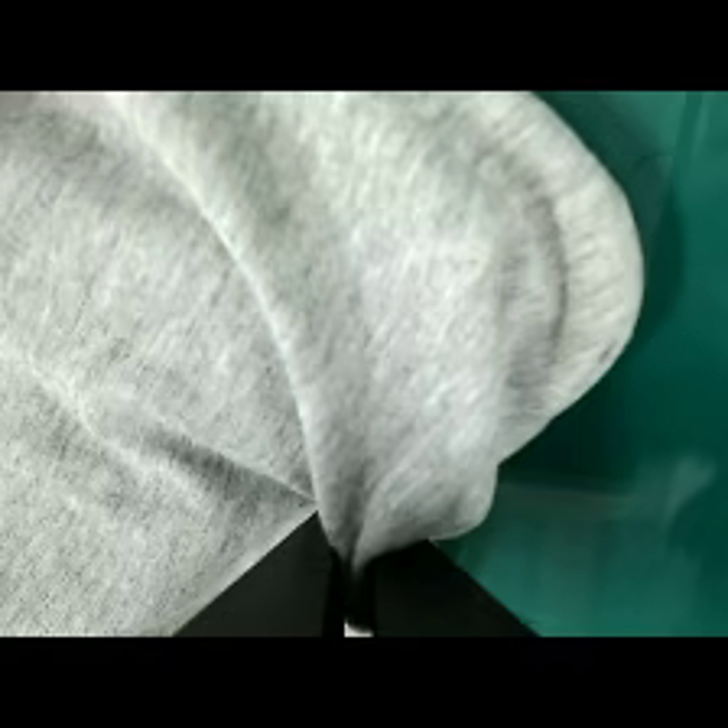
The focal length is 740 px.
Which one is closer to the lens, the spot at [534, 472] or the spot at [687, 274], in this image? spot at [687, 274]
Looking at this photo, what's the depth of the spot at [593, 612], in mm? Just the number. 164
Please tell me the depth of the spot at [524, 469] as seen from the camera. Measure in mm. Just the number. 155
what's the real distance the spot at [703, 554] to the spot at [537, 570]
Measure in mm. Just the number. 33
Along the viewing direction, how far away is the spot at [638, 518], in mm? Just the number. 150
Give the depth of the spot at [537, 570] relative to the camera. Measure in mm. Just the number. 164
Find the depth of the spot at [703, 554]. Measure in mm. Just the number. 148
